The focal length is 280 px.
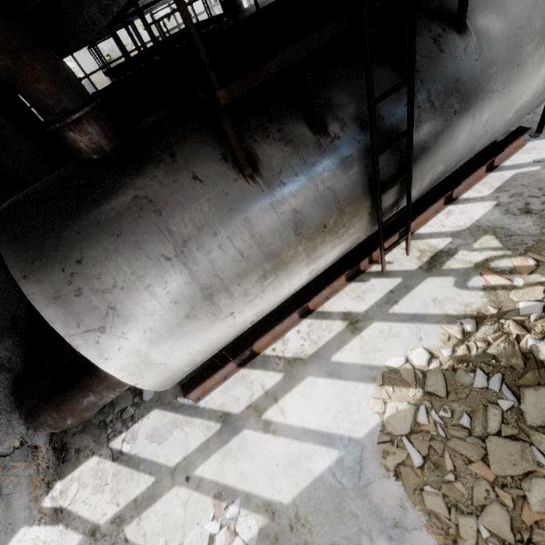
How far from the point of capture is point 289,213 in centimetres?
343

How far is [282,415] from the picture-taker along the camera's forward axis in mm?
4327

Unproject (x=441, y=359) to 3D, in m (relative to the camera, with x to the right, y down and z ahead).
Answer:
(2.47, 1.27, 4.03)

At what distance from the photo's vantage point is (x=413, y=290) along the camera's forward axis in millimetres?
4913

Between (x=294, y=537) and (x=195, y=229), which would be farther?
(x=294, y=537)

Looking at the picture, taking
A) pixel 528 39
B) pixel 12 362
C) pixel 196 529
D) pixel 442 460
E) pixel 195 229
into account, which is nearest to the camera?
pixel 195 229

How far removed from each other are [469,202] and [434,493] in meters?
5.24

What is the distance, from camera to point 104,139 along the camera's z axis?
3.30 meters

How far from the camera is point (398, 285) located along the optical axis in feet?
16.7

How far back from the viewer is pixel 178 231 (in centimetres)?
307

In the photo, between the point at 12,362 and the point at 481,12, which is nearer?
the point at 481,12

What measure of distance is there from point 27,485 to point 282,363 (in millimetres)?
4508

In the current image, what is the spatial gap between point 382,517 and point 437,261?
4035 millimetres

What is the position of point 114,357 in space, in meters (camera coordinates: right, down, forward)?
(-1.81, 0.97, 3.14)

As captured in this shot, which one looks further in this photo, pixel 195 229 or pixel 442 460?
pixel 442 460

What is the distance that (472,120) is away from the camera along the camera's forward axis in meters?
4.19

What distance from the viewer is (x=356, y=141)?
11.5 ft

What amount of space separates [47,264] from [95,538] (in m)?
4.27

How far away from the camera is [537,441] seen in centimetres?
291

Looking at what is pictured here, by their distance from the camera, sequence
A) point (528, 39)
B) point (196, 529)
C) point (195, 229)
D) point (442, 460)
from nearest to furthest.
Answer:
point (195, 229), point (442, 460), point (196, 529), point (528, 39)

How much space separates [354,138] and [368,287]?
9.12 feet

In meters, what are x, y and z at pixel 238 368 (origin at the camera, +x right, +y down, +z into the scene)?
(-0.62, 1.76, 5.08)

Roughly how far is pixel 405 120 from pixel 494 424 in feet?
12.8
